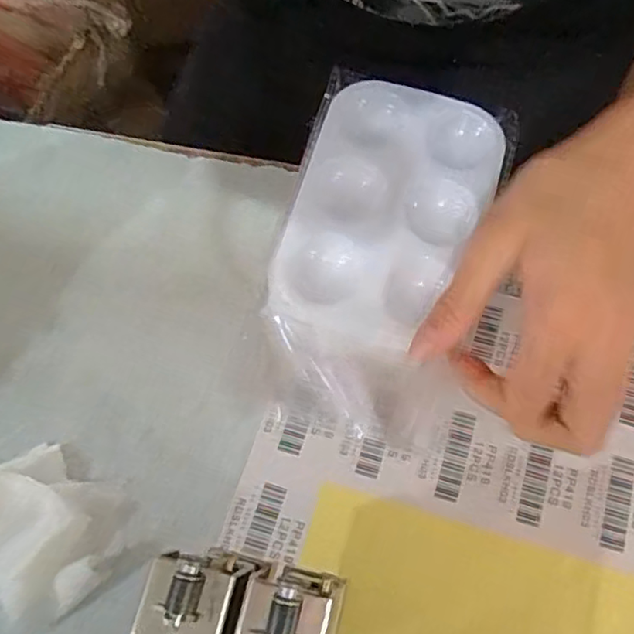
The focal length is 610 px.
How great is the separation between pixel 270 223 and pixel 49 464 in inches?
6.55

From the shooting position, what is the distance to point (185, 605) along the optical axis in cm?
17.7

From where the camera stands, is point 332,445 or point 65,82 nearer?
point 332,445

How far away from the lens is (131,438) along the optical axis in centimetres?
31.8

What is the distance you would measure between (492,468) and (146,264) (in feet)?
0.704

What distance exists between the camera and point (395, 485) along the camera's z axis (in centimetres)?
29.6

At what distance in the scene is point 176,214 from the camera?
360mm

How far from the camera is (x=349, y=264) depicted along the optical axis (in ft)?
0.871

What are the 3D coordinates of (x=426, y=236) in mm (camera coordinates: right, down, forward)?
(49, -36, 268)

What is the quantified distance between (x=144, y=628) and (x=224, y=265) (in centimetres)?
20.2

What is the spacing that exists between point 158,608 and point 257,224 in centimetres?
22.1

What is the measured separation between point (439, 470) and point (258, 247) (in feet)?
0.516

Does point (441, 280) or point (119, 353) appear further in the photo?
point (119, 353)

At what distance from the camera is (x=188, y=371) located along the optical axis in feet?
1.065

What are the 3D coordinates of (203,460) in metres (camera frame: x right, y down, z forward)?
(-0.054, 0.070, 0.308)

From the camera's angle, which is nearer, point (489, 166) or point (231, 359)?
point (489, 166)

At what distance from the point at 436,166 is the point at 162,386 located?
0.577 feet

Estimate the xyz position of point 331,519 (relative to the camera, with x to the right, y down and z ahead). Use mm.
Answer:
(8, 97, 294)

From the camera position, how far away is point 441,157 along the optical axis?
282mm

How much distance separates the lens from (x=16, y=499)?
301 millimetres

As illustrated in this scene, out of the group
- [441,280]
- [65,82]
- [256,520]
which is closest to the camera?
[441,280]

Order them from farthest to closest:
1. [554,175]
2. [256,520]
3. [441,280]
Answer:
[256,520], [441,280], [554,175]

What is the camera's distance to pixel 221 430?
1.023 feet
